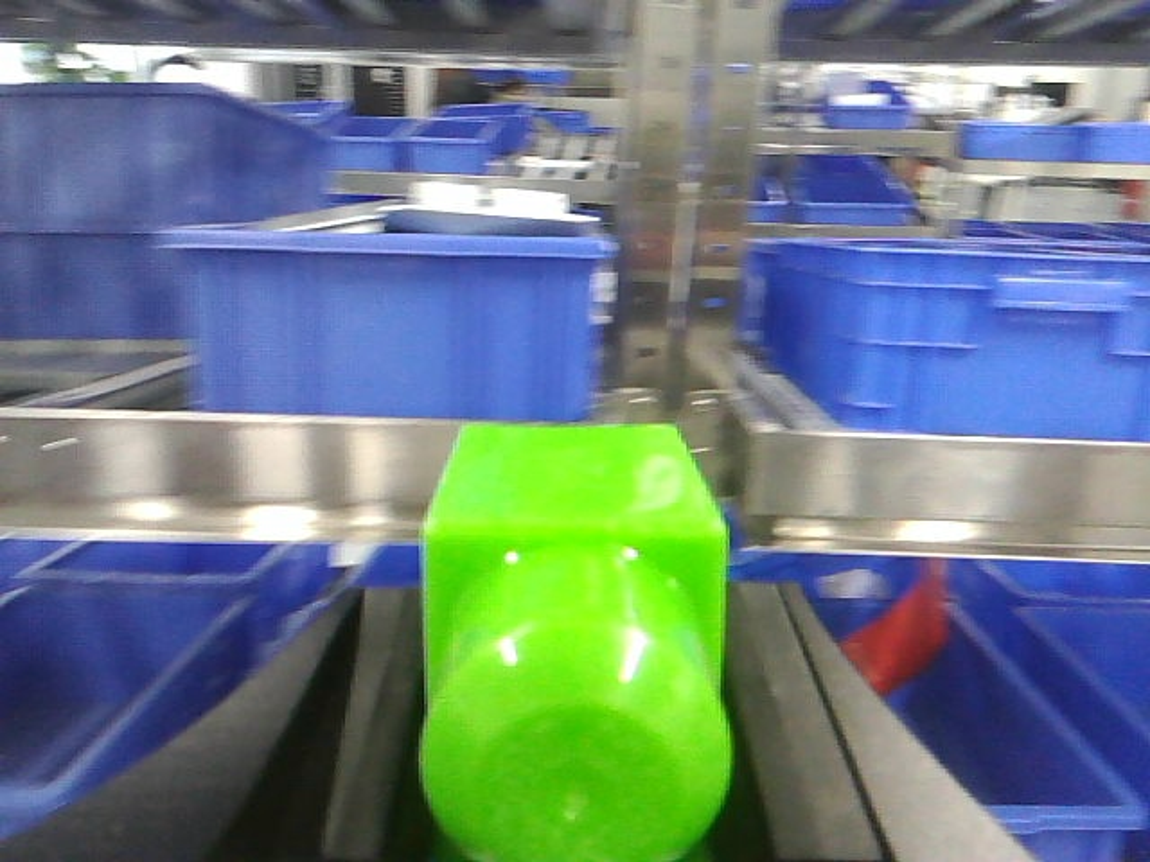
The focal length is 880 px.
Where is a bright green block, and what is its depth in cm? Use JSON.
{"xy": [577, 737], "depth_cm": 8.1}
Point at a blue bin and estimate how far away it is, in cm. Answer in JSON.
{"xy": [369, 324], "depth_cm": 70.6}
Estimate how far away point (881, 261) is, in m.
0.744
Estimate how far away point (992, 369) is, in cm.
72.5
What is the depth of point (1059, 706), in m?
1.032
